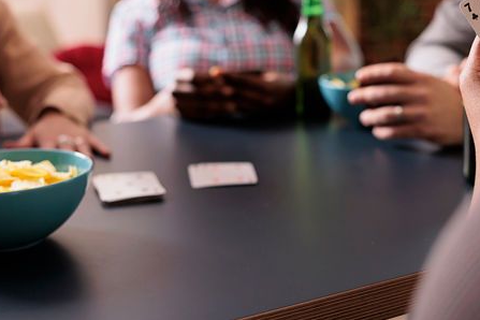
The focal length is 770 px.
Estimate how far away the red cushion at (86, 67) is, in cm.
284.4
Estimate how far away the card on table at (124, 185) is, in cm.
110.5
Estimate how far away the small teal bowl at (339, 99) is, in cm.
148.6
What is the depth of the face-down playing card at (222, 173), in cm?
117.6
